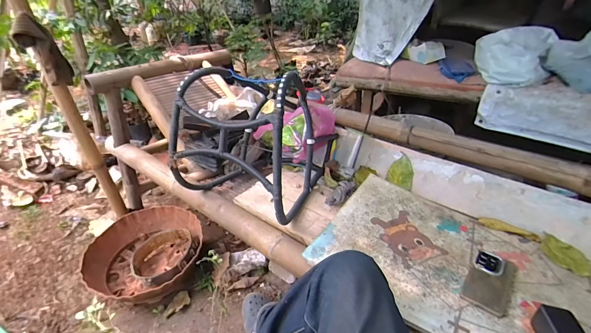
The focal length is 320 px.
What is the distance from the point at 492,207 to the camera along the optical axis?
0.870 meters

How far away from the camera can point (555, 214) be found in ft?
2.693

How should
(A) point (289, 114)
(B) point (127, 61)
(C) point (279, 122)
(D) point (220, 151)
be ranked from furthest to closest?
(B) point (127, 61) > (A) point (289, 114) > (D) point (220, 151) > (C) point (279, 122)

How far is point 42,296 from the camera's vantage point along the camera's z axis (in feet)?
3.596

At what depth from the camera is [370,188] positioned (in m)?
0.918

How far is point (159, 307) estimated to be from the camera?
1.010 m

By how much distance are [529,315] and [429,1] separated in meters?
1.428

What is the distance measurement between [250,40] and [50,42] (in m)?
1.783

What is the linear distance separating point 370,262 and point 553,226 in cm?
59.3

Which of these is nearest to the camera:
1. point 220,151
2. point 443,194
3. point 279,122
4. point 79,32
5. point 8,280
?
point 279,122

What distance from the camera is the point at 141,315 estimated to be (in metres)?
0.999

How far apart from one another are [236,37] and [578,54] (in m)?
2.128

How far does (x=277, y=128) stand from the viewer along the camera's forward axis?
667mm

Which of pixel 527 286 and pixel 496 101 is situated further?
pixel 496 101

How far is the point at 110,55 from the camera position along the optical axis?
1850 mm

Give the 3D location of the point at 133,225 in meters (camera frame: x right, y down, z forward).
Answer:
(-0.623, 0.226, 1.224)

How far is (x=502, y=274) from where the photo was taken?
68.5 centimetres

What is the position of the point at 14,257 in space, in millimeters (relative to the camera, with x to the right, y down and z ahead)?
(-1103, 358, 1250)

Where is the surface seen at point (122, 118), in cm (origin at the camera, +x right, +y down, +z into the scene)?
(-64.9, -18.1, 119.2)

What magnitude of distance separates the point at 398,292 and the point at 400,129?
0.531m

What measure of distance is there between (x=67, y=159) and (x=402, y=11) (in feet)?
6.312

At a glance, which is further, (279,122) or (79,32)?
(79,32)

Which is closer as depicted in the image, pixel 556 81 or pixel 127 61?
pixel 556 81
